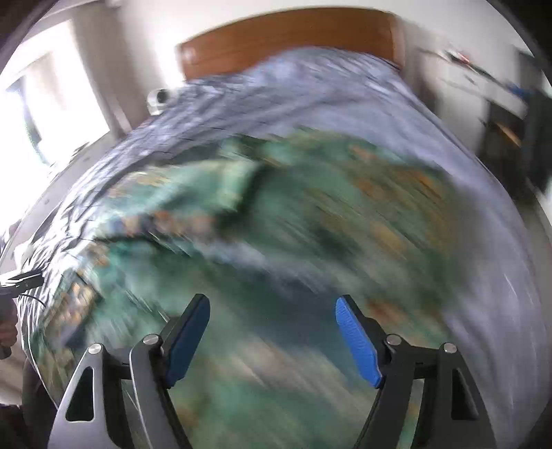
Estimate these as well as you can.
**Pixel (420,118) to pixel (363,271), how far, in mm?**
roughly 586 millimeters

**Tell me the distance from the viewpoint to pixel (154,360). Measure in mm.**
roughly 60 millimeters

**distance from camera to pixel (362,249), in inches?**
roughly 7.5 inches

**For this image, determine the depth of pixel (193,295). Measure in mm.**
roughly 197 millimeters

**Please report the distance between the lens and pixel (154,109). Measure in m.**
roughly 1.647 meters

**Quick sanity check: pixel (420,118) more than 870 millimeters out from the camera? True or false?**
false

